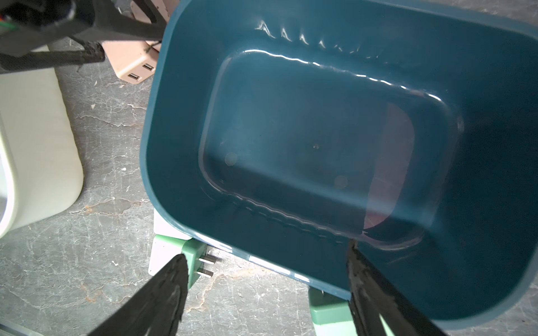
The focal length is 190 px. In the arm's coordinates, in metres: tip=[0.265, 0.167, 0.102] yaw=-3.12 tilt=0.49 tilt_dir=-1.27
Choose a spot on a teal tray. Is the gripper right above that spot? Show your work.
Teal tray: at (180, 221)
Where the gripper would land: (276, 234)
Offset right in the picture ~ -0.065 m
Offset up in the picture ~ 0.013 m
Picture right, in the arm's axes = (cos(yaw), sin(yaw)) = (cos(-3.12), sin(-3.12)) = (-1.000, -0.022)
Picture up, in the arm's axes = (-sin(yaw), cos(yaw)) = (0.022, -1.000)
Move = offset right * picture right + offset up * picture up = -0.065 * (-1.000, -0.022) + 0.013 * (0.022, -1.000) = (0.065, -0.012) m
Target = tip + move = (0.265, 0.167) + (0.065, -0.012) = (0.330, 0.155) m
Distance to move = sqrt(0.065**2 + (-0.012)**2) = 0.066 m
Lined up (within 0.02 m)? 0.066 >= 0.02, so no
